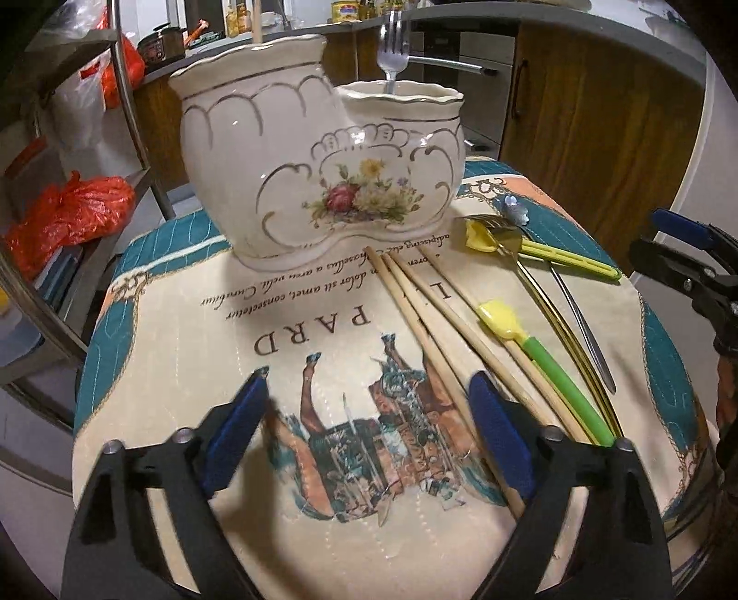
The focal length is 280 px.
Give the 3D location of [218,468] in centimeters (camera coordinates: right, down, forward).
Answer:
(-4.2, 4.8, 6.4)

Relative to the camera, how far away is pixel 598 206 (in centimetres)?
35.9

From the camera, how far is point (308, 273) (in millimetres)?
171

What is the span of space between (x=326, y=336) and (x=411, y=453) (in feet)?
0.23

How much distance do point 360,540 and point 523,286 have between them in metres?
0.16

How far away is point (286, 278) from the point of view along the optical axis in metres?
0.17

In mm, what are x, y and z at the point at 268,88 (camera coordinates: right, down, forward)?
(-41, -91, 90)

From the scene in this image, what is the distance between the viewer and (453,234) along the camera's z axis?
194 mm

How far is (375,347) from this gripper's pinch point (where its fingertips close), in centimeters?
1.5

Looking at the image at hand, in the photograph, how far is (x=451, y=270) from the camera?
17.1 centimetres

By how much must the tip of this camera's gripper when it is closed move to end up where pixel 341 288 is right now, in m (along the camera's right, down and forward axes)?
(-0.013, -0.043, 0.033)

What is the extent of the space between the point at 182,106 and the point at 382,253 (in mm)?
148

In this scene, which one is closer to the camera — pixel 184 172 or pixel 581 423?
pixel 581 423

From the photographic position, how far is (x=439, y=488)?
0.09 m

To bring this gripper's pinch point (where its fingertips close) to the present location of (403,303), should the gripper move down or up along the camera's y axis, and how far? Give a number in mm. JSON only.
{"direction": "up", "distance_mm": 35}

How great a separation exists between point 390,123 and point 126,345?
208 millimetres

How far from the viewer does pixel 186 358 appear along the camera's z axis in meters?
0.13

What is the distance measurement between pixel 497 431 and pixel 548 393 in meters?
0.05

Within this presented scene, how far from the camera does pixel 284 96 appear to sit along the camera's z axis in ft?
0.31

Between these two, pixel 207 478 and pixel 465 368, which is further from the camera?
pixel 465 368

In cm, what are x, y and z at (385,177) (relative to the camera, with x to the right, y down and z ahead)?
(1.1, -6.8, 14.2)

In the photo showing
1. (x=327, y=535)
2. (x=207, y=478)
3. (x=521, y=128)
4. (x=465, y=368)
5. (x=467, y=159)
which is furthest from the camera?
(x=521, y=128)

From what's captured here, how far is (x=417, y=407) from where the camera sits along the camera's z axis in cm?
11.7

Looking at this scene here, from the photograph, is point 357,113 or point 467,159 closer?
point 357,113

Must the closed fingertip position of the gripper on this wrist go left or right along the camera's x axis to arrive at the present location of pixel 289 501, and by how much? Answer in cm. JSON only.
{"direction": "left", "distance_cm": 3.0}

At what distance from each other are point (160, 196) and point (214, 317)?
0.71 meters

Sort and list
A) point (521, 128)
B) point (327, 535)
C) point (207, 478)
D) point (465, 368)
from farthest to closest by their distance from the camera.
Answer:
point (521, 128)
point (465, 368)
point (327, 535)
point (207, 478)
